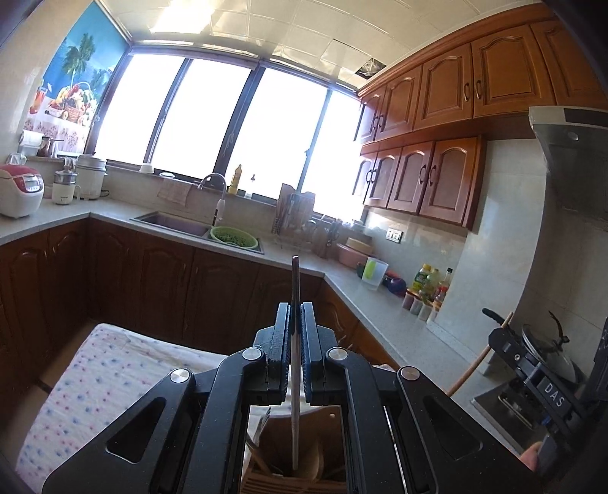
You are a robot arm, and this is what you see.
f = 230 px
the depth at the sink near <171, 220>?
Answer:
Looks like 1.45 metres.
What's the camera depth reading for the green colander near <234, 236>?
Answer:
Roughly 1.40 metres from the viewpoint.
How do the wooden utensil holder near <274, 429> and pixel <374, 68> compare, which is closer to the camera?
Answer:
The wooden utensil holder near <274, 429> is closest.
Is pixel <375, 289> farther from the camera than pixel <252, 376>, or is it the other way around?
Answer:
That would be pixel <375, 289>.
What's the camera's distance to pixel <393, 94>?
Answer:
About 1.23 metres.
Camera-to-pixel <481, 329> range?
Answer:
Depth: 0.60 metres.
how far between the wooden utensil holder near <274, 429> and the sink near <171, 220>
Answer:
About 1.53 metres, straight-line.
